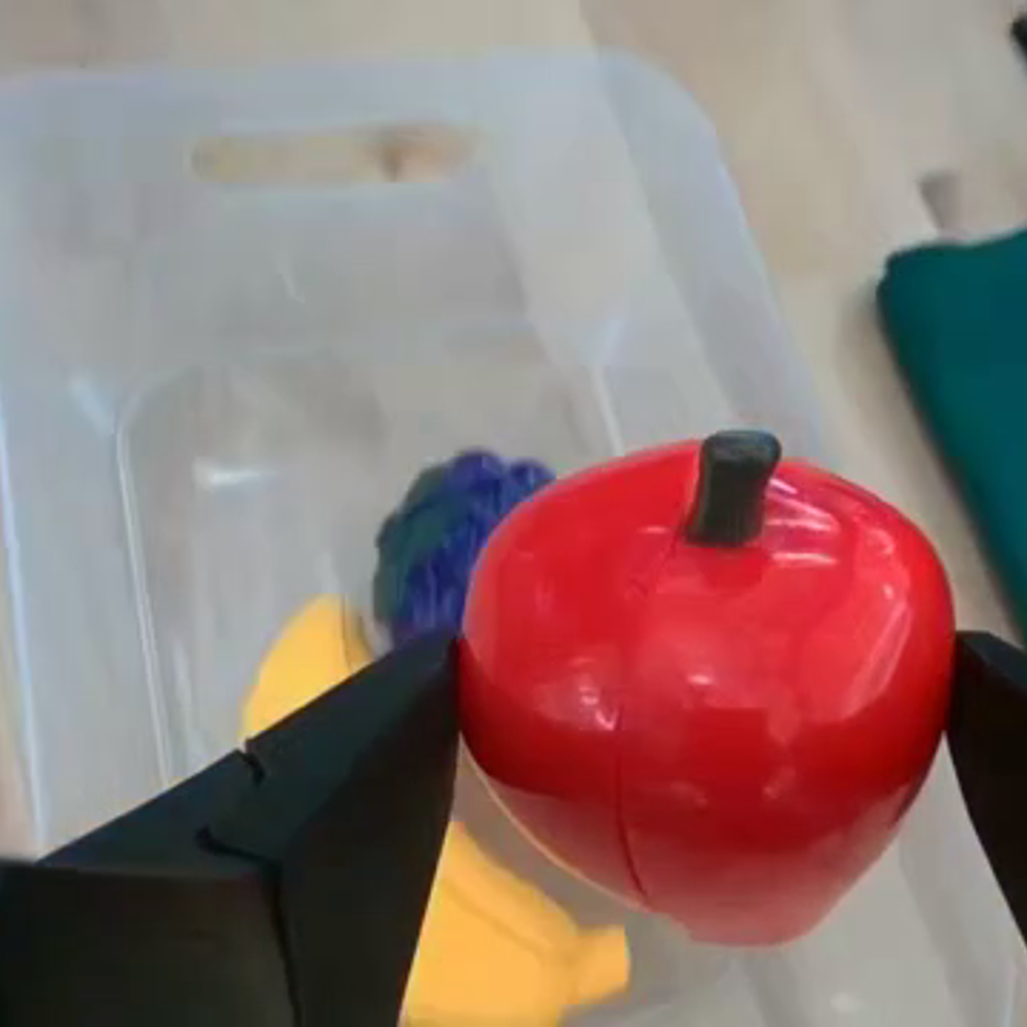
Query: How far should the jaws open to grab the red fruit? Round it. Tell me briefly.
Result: Approximately 5 centimeters.
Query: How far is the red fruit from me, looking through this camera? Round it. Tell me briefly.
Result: Close to 9 centimeters.
